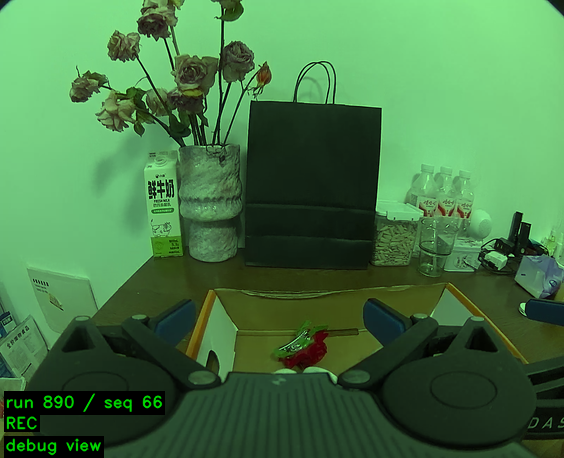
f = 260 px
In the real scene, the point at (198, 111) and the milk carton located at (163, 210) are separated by 228 mm, point to point.
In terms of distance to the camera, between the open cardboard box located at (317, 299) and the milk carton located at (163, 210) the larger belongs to the milk carton.
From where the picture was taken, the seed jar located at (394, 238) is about 512 mm away.
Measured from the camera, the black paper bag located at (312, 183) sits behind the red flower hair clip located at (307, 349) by 222 mm.
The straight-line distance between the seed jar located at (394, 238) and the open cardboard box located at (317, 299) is 283 mm.
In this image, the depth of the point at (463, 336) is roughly 72 mm.
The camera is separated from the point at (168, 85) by 518 mm.
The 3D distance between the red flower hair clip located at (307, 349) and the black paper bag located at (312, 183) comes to 313 mm.
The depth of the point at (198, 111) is 394 mm.
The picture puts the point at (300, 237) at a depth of 512 mm.
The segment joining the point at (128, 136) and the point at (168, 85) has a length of 166 mm.
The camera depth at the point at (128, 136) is 562 mm.
